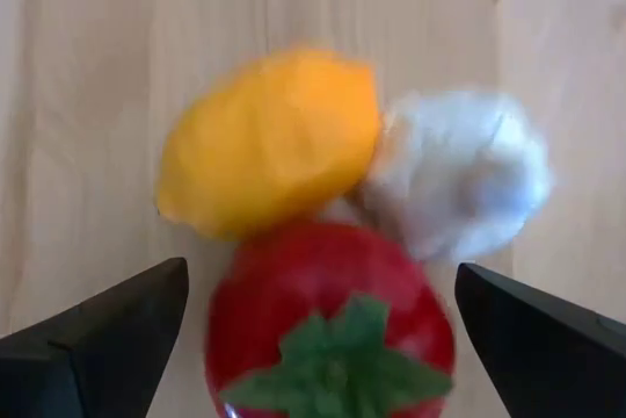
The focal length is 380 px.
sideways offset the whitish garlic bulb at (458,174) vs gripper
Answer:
right: 0.034 meters
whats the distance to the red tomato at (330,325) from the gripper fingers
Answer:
0.029 meters
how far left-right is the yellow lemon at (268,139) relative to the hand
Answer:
left: 0.017 meters
